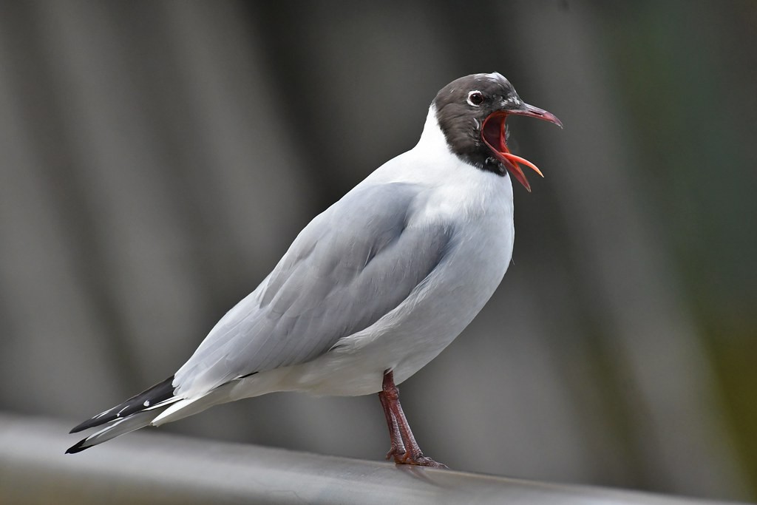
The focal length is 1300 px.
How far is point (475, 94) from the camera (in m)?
0.72
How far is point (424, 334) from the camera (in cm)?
72.5
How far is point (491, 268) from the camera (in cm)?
72.2
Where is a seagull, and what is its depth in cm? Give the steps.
Position in the image: (369, 280)
Edge pixels: (69, 450), (554, 117)
Size in pixels = √((554 - 69)² + (450 - 117)²) = 588 px
Physical size ≈ 33.0 cm
Depth = focal length · physical size / size in pixels = 1300 · 33.0 / 588 = 73.0 cm
